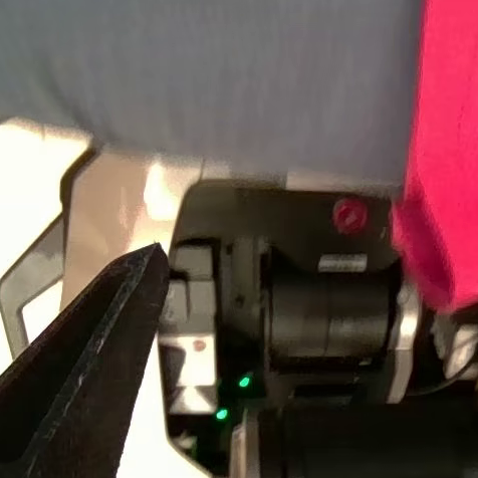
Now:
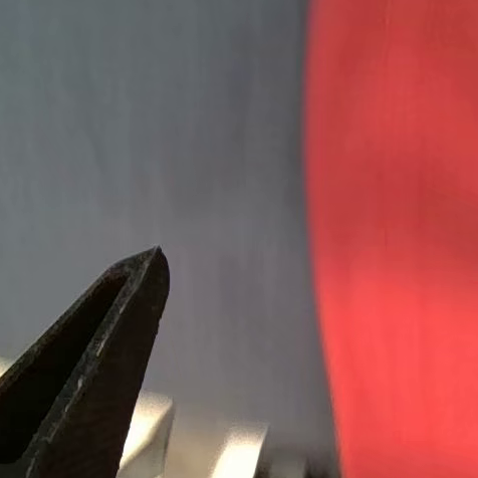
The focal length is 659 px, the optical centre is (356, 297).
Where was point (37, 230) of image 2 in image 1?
out of view
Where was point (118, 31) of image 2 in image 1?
out of view
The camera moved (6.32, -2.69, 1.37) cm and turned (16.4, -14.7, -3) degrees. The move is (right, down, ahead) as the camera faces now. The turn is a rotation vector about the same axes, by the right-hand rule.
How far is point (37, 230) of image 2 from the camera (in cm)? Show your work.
In image 1: out of view, so can't triangulate
Depth by eye ≈ 14.3 cm
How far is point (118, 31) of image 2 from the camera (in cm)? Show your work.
In image 1: out of view, so can't triangulate
Depth by eye ≈ 12.1 cm
